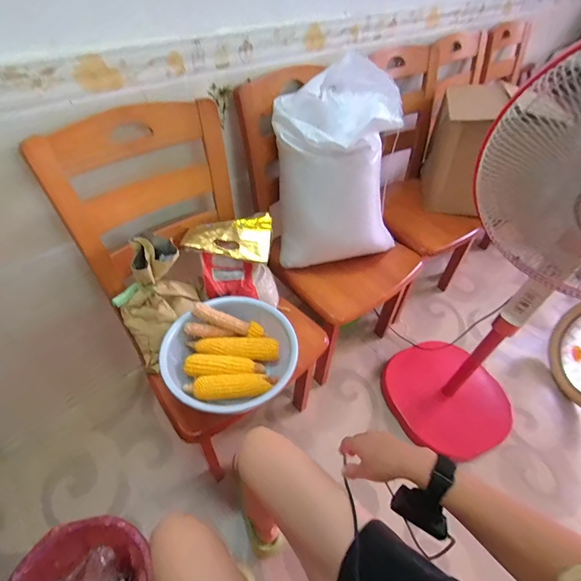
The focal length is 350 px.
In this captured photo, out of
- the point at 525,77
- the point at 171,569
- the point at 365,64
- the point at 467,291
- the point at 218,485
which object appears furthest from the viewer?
the point at 525,77

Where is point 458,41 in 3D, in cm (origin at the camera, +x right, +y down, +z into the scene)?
(63.1, -93.8, 132.0)

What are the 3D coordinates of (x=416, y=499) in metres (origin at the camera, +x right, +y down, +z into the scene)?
(0.165, 0.274, 0.455)

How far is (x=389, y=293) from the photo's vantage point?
40.47 inches

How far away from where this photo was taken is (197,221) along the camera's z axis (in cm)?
90.7

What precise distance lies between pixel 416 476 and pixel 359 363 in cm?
86.5

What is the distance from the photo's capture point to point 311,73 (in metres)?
0.94

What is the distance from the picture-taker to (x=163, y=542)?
520 mm

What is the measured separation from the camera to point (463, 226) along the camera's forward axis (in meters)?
1.24

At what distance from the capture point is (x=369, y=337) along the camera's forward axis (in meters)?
1.38

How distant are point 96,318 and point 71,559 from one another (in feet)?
1.90

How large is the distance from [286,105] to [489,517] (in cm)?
93.9

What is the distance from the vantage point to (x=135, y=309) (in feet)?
2.69

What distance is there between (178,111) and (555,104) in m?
0.74

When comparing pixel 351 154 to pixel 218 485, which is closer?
pixel 351 154

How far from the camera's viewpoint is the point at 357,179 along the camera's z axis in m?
0.94

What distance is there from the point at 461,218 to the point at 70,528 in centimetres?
140.9

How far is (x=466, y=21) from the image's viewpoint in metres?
1.34

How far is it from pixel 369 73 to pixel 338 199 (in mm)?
317

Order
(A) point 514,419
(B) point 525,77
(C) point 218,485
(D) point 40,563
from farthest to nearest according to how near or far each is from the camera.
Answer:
(B) point 525,77
(A) point 514,419
(C) point 218,485
(D) point 40,563

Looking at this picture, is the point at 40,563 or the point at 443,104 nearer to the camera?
the point at 40,563

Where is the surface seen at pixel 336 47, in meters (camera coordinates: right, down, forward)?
(0.125, -0.657, 0.946)

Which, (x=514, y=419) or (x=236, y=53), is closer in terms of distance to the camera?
(x=236, y=53)
